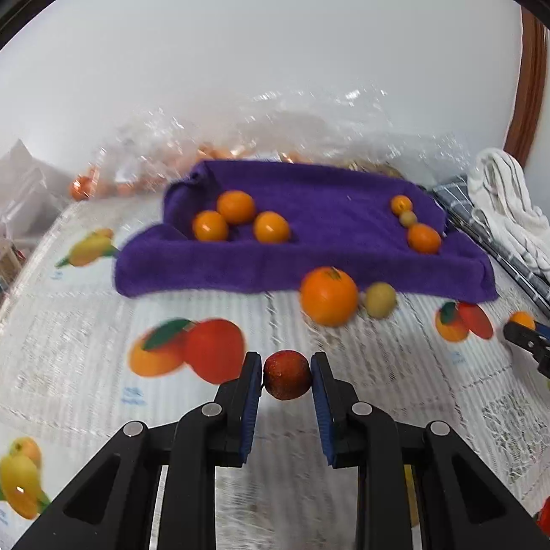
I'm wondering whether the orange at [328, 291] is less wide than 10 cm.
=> Yes.
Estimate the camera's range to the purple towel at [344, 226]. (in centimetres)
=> 28.6
